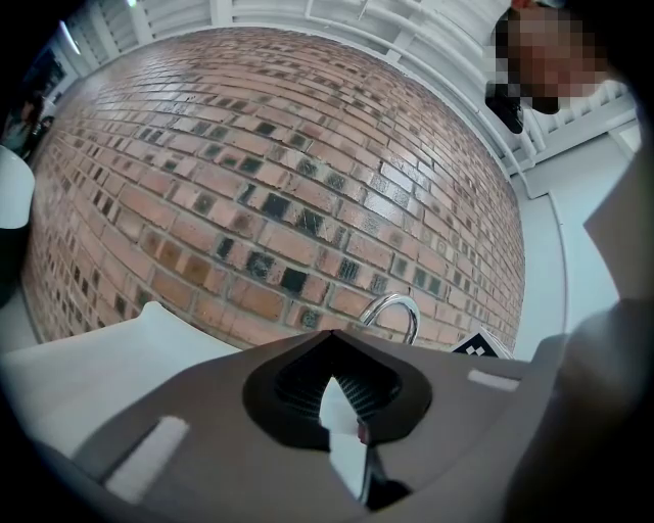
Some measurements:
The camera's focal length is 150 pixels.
distance camera point 246,335
Give it in inches. Roughly is fine. Return JSON.
=> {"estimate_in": 10}
distance camera point 329,120
Give it in inches. Roughly is fine. Return JSON.
=> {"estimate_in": 14}
distance camera the curved chrome faucet at 411,311
Give it in inches. Roughly is fine. Return JSON.
=> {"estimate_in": 10}
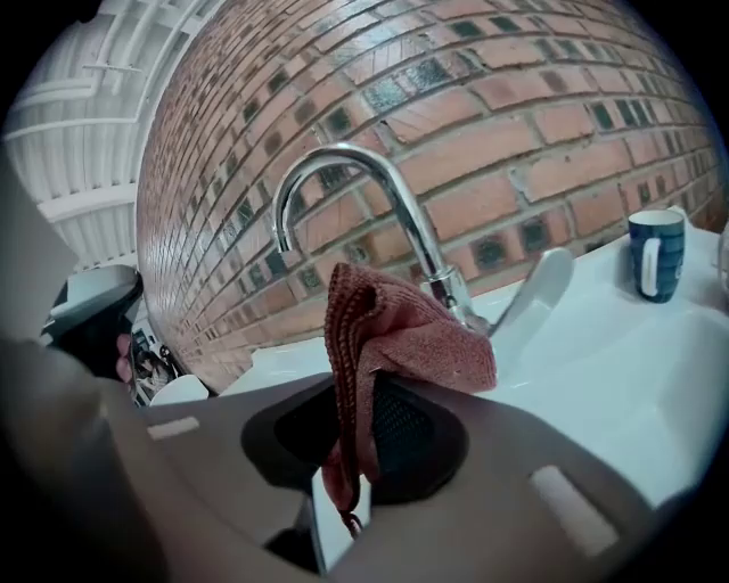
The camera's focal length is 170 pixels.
distance camera the faucet at 398,193
Give it in inches. Roughly is fine. Return JSON.
=> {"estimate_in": 5}
distance camera point 394,226
Give it in inches. Roughly is fine. Return JSON.
=> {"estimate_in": 8}
distance camera point 281,352
Give it in inches. Roughly is fine. Return JSON.
=> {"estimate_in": 15}
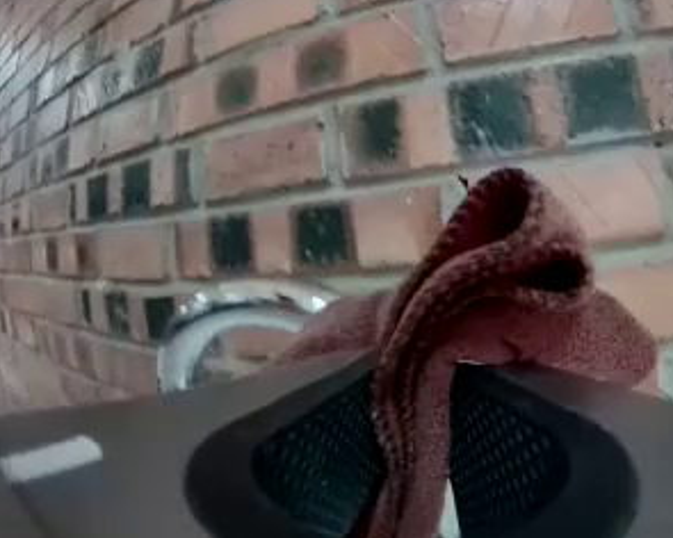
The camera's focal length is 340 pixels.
distance camera point 233,35
Give it in inches. Roughly is fine. Return JSON.
=> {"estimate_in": 10}
distance camera point 475,359
Give it in inches. Roughly is fine. Return JSON.
=> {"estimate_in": 4}
distance camera point 311,94
Give it in inches. Roughly is fine. Return JSON.
=> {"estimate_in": 9}
